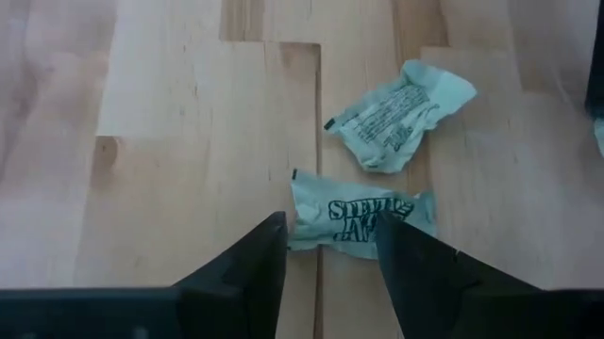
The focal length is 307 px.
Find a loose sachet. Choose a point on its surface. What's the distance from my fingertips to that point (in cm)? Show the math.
Where the fingertips would meet: at (333, 226), depth ≈ 11.0 cm
Loose sachet: at (352, 218), depth ≈ 10.7 cm
Forward = object depth − fingertip depth = 10.7 − 11.0 = -0.3 cm
Right of the fingertips ≈ 0.7 cm
Down from the fingertips ≈ -0.3 cm
Distance = √(forward² + right² + down²) = √((-0.3)² + 0.7² + (-0.3)²) = 0.8 cm
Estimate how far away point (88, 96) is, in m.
0.121
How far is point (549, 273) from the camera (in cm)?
11.3
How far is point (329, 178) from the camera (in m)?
0.114
